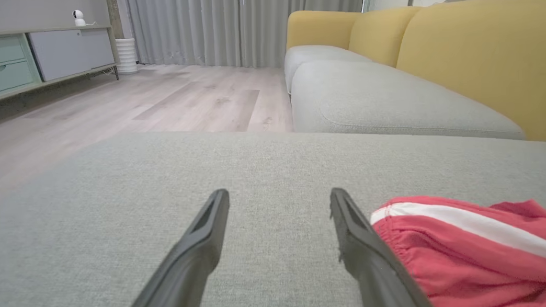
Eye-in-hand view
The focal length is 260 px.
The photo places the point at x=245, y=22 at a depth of 340.7 cm.
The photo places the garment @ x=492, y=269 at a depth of 13.6 cm.
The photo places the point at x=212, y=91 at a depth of 228.9 cm.
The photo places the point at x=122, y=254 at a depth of 19.8 cm.
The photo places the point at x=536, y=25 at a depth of 67.2 cm.
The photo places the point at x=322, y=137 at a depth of 42.7 cm.
